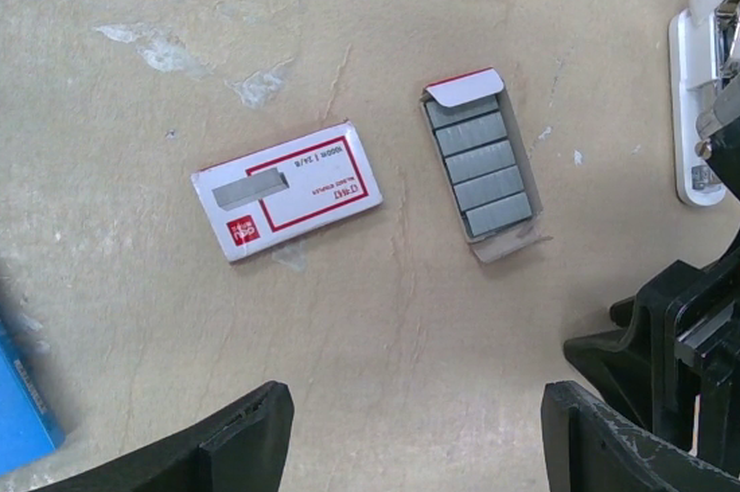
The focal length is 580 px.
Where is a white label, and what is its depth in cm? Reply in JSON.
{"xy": [287, 190], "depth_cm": 23.3}
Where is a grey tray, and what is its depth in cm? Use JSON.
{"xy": [511, 175], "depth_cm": 27.7}
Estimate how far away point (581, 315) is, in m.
0.303
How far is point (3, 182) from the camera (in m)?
0.213
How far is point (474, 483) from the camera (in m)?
0.286
